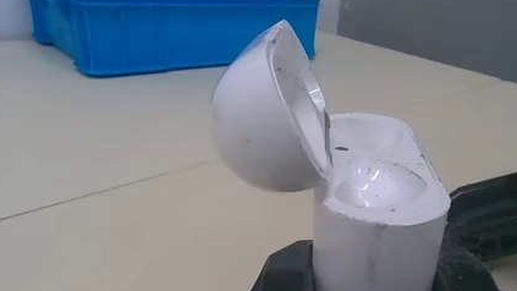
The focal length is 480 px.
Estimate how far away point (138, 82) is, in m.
0.453
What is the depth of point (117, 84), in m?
0.444
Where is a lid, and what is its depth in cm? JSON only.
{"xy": [271, 124], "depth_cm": 6.6}
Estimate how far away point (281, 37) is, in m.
0.076
